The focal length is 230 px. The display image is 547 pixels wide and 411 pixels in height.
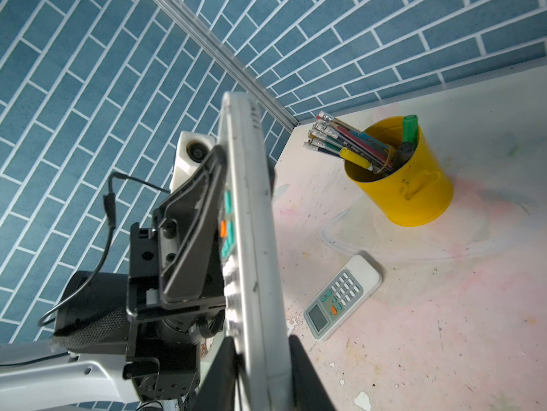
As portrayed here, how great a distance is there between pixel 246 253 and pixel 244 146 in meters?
0.039

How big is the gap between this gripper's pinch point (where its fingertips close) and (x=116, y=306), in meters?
0.156

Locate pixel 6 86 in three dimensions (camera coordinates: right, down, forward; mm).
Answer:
(-546, -227, 447)

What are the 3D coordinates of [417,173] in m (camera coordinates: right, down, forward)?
(0.162, -0.033, 0.276)

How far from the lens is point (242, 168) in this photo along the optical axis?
88 mm

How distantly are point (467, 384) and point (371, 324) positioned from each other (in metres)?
0.106

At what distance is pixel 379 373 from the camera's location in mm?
291

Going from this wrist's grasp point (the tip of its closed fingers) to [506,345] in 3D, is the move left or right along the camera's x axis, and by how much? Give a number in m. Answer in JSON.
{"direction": "right", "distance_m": 0.231}

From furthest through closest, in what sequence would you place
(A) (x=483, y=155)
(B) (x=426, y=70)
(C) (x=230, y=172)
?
(B) (x=426, y=70), (A) (x=483, y=155), (C) (x=230, y=172)

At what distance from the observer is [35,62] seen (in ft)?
1.531

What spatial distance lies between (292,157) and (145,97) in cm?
41.9

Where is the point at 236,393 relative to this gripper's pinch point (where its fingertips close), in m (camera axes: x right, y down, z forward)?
(-0.006, 0.006, -0.015)

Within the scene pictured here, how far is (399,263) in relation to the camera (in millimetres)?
338

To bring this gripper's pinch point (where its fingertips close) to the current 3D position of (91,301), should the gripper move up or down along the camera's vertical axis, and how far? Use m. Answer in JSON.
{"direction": "down", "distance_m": 0.019}

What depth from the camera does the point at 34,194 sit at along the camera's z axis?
484 mm

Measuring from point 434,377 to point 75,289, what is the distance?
362 mm

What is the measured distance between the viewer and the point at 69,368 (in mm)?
207

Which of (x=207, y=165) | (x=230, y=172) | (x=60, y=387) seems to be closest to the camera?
(x=230, y=172)

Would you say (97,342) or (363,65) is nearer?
(97,342)

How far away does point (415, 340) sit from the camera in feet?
0.928

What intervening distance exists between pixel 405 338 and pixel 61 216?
28.12 inches

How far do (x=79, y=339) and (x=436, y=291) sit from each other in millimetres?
372

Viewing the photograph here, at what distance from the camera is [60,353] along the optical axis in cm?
21.6

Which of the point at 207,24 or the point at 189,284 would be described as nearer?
the point at 189,284

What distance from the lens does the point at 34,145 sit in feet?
1.563

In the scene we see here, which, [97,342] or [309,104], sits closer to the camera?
[97,342]

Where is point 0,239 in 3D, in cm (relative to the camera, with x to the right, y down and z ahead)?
(-59.6, 6.8, 46.1)
